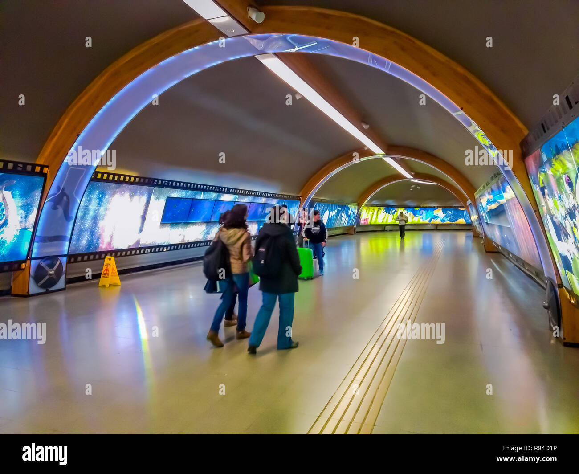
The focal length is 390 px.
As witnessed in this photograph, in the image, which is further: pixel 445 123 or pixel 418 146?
pixel 418 146

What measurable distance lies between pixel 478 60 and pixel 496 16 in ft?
3.55

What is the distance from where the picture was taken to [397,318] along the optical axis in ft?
22.2

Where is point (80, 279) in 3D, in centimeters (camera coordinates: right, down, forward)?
(-536, 110, 1013)

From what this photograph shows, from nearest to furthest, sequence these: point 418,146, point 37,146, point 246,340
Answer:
1. point 246,340
2. point 37,146
3. point 418,146

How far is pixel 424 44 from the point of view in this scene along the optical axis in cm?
603

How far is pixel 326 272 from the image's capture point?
39.0 ft

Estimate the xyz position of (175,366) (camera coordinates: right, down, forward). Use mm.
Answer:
(-1313, 1493, 4531)

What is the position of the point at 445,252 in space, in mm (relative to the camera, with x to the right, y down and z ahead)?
(7071, 698, 17906)

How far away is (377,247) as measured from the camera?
20.6m

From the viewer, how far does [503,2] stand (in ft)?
13.6

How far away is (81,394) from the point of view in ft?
12.6

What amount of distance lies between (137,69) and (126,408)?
6642mm

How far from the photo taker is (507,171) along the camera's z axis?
571 cm

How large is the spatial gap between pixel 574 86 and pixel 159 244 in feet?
37.9

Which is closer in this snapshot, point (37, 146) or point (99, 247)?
point (37, 146)

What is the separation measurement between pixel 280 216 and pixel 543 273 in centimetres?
572

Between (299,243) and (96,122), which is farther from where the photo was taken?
(299,243)

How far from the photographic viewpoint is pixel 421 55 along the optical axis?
6043 mm

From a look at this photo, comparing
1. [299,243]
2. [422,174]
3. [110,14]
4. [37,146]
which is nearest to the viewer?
[110,14]

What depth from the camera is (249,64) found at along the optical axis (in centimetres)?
924

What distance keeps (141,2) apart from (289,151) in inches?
408

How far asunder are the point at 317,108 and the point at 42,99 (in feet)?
25.6
